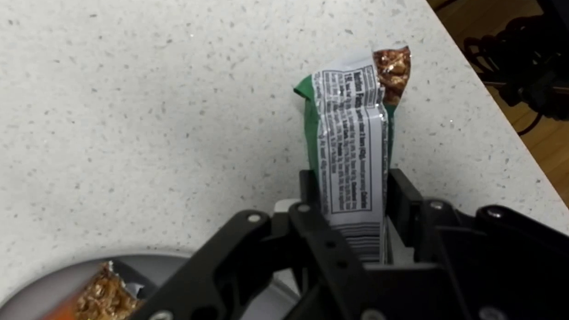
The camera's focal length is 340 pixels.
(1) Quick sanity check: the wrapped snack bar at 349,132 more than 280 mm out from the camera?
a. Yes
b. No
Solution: b
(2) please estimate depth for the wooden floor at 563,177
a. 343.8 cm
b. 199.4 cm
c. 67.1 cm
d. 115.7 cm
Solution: d
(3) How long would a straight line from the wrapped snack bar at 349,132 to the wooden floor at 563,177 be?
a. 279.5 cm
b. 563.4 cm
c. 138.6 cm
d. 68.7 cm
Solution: c
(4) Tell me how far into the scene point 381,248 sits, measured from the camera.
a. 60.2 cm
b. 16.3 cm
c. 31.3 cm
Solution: b
